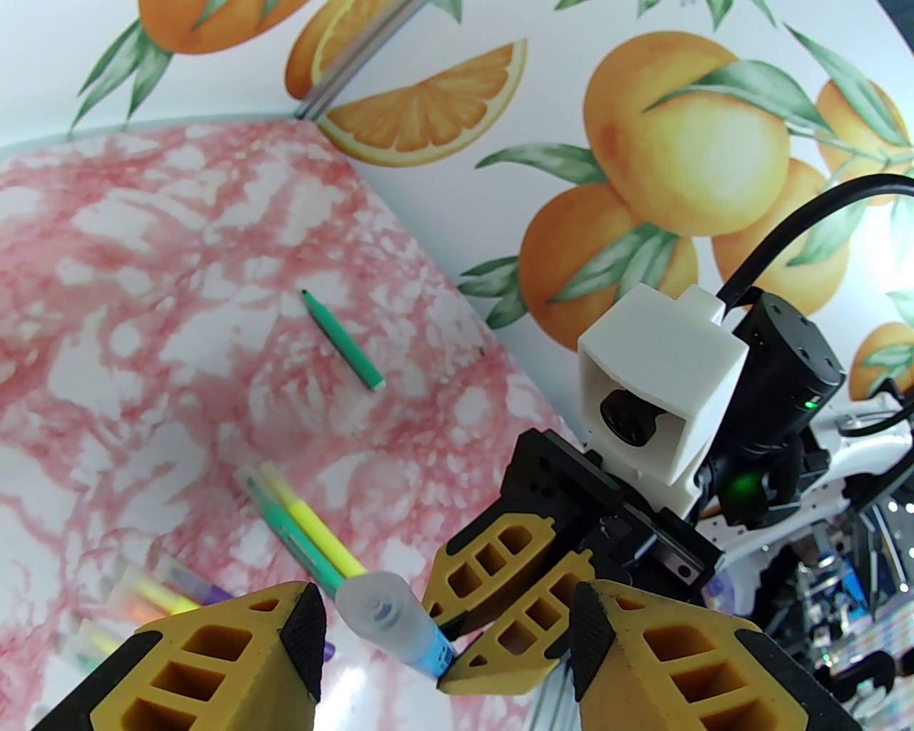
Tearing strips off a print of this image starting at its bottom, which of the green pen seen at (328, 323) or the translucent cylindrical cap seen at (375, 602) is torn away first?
The translucent cylindrical cap

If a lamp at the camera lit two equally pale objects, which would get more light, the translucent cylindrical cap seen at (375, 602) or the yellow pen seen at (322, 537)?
The translucent cylindrical cap

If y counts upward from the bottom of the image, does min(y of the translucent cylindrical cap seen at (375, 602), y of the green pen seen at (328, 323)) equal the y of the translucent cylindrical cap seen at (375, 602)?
Yes

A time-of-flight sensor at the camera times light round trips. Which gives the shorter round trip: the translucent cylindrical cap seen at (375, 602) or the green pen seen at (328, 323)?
The translucent cylindrical cap

